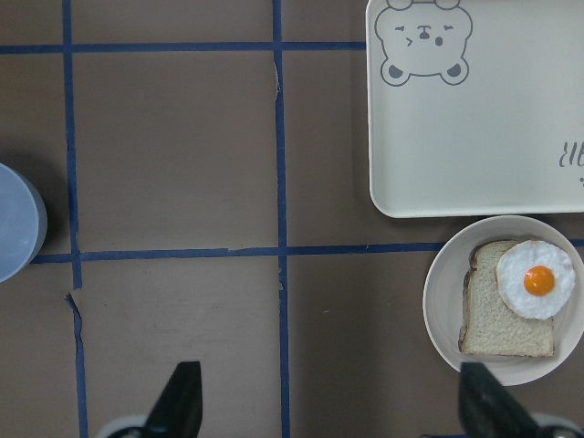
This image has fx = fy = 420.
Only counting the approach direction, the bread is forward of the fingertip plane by 12.7 in.
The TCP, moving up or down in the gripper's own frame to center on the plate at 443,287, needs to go 2.4 in down.
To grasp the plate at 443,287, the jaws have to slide right.
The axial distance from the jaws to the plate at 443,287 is 13.4 in.
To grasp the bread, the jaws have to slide right.
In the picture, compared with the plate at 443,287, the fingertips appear lower.
